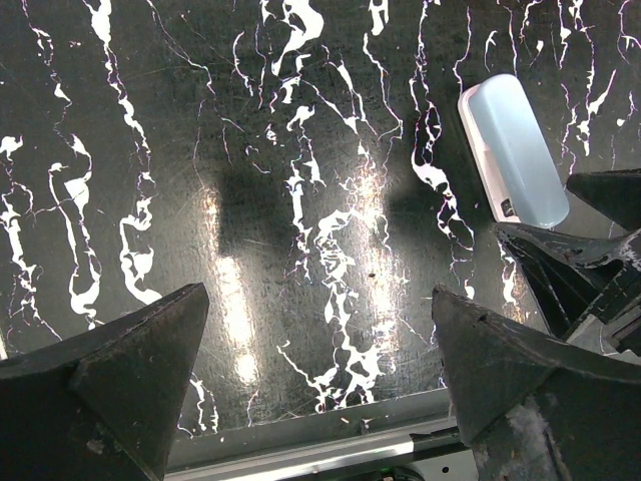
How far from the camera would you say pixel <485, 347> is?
Around 10.1 centimeters.
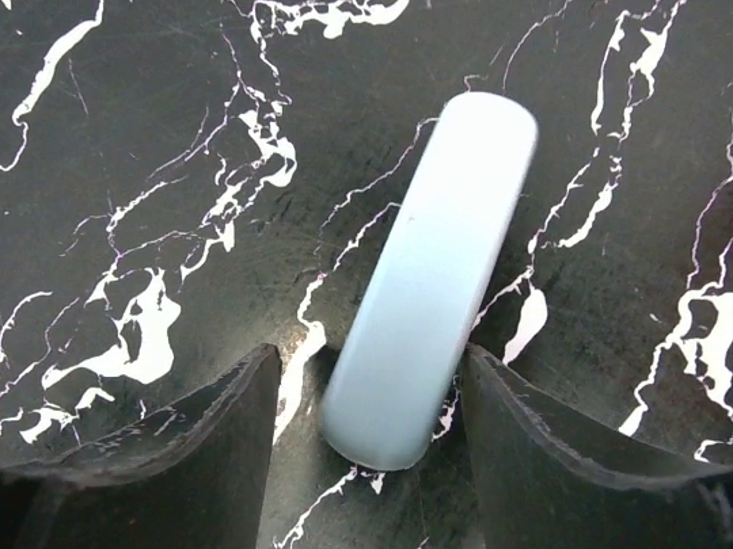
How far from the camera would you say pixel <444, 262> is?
Around 13.1 centimeters.
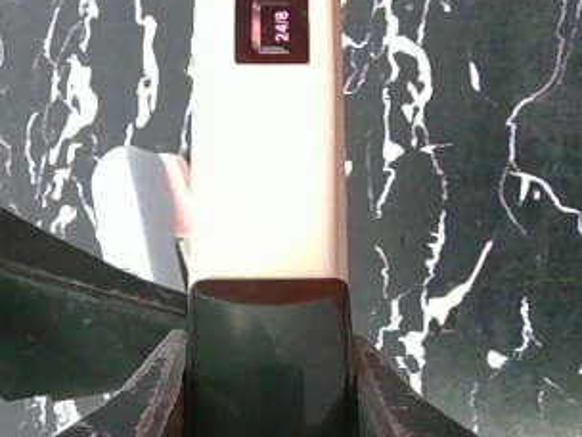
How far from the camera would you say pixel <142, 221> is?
Around 30.1 centimeters.
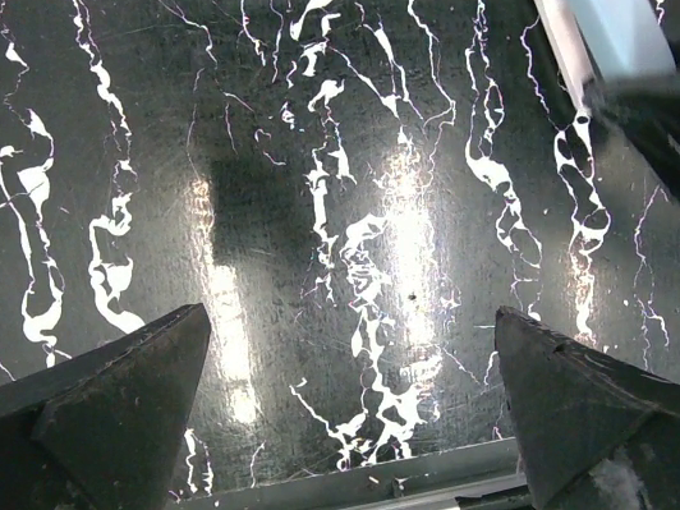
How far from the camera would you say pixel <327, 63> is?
Around 26.5 centimeters.
